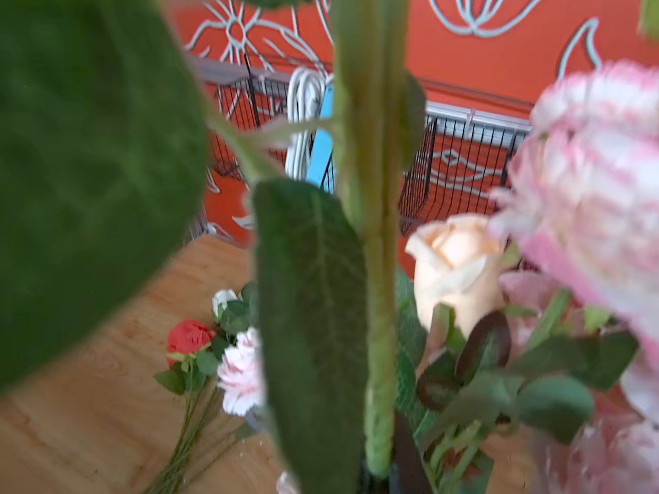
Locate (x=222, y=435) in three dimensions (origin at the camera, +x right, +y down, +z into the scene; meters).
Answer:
(-0.155, 0.264, 0.559)

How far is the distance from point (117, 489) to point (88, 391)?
0.178 m

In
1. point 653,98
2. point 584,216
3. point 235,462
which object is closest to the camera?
point 584,216

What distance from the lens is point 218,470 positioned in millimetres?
524

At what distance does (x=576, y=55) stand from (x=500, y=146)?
125 millimetres

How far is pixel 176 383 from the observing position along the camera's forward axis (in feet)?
1.949

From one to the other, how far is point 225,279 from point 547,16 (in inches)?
28.91

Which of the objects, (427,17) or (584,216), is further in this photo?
(427,17)

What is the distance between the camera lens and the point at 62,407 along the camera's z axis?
2.022 feet

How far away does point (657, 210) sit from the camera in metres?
0.080

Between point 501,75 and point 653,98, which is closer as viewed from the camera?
point 653,98

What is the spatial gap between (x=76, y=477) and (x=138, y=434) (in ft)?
0.250

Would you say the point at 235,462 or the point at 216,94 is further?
the point at 216,94

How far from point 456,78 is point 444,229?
1.239 feet

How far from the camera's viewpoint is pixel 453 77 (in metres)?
0.447

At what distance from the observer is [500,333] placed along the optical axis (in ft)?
0.465

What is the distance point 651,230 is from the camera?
0.080m

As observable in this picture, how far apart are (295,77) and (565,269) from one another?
47.6 centimetres

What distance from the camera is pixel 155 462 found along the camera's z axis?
53.9 cm

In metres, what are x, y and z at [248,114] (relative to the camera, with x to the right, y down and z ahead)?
(-0.151, -0.243, 0.688)

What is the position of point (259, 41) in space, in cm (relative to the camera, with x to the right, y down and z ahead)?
(-11.4, -32.6, 59.1)

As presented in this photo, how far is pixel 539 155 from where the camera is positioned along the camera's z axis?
0.334ft

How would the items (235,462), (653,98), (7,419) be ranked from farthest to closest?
(7,419)
(235,462)
(653,98)
